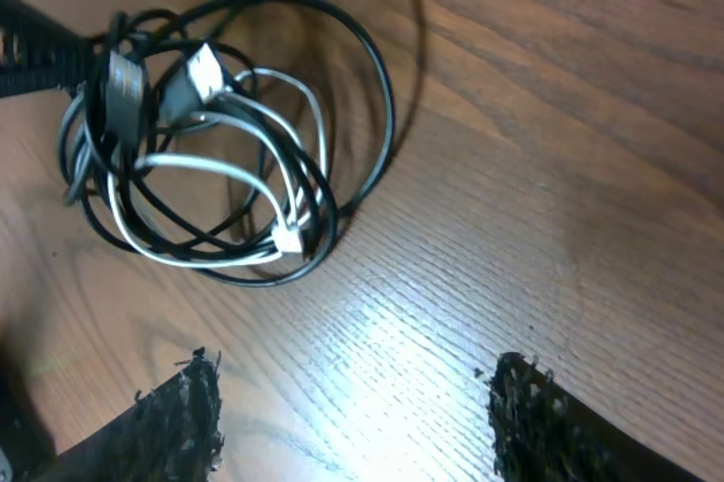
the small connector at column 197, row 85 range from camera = 18 cm
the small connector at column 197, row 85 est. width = 2 cm
